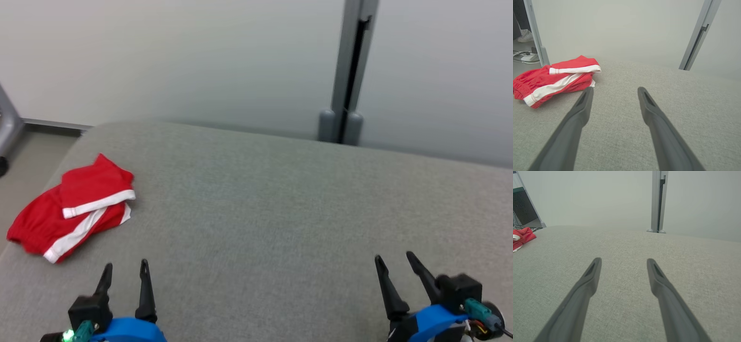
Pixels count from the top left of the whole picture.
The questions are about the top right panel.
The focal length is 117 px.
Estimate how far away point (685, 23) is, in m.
0.569
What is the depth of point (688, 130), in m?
0.199
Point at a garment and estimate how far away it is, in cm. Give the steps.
Location: (551, 81)
Edges: (514, 96), (599, 64)
Apparent span = sqrt((599 - 514)^2 + (96 - 64)^2) = 91 px
Real span ≈ 18.6 cm
Distance = focal length * real span / apparent span = 117 * 18.6 / 91 = 23.9 cm
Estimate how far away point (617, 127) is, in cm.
19.9
